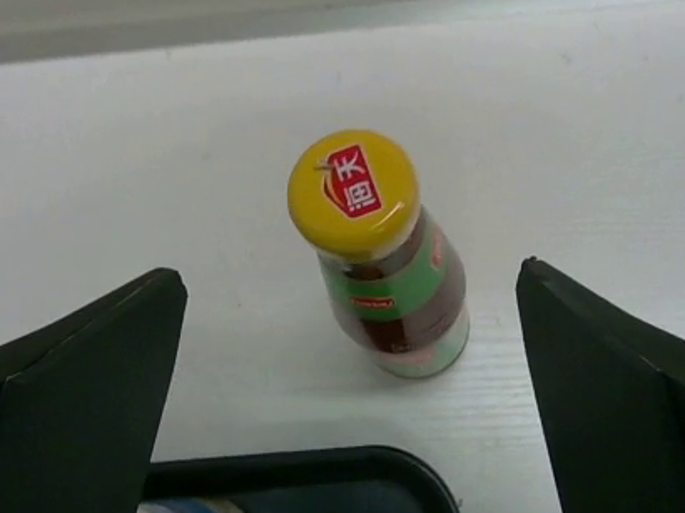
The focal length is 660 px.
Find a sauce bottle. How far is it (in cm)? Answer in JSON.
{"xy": [391, 266], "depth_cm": 18.0}
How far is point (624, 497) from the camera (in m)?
0.089
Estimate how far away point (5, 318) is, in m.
0.373
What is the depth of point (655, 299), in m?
0.325
